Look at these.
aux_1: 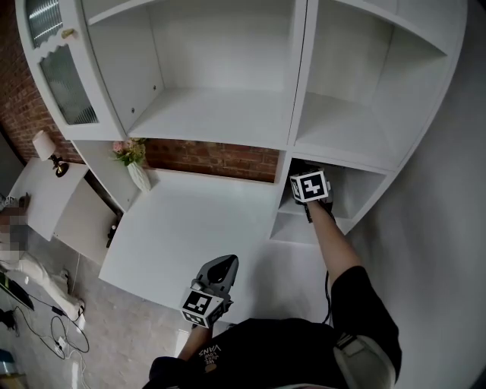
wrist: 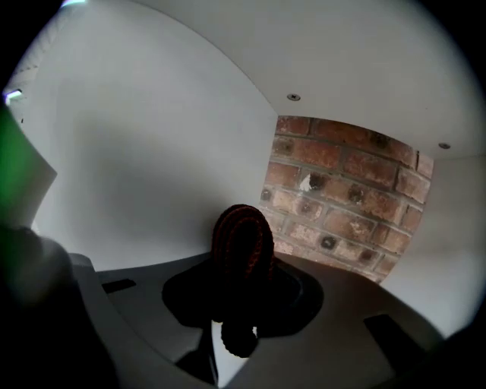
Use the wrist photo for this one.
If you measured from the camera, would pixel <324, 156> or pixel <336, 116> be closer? pixel <336, 116>
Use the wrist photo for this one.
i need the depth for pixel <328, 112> 0.104 m
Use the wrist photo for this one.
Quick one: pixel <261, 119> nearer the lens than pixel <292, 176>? yep
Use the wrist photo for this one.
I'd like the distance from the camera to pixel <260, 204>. 0.290 m
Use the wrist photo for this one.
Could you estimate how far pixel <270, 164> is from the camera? 0.261 m
